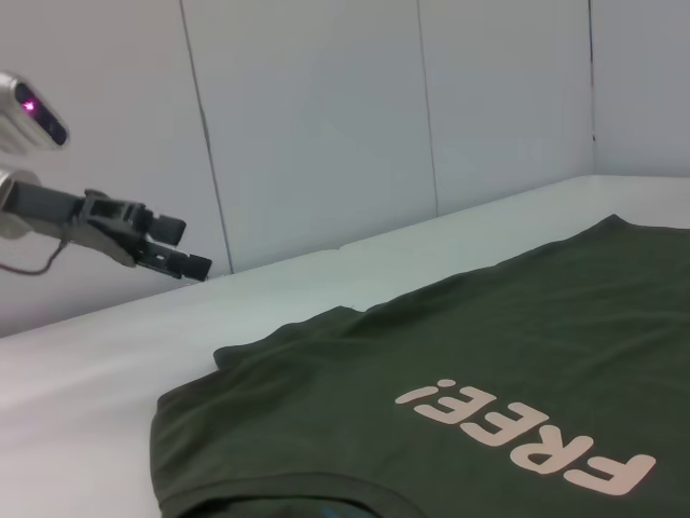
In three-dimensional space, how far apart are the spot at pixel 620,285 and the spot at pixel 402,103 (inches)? 21.0 in
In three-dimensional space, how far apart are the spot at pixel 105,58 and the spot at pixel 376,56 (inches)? 16.0 in
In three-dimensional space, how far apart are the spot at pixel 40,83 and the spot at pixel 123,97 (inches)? 3.8 in
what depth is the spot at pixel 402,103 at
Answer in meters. 1.064 m
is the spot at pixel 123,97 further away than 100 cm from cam No
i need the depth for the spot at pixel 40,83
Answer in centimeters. 79.7 cm
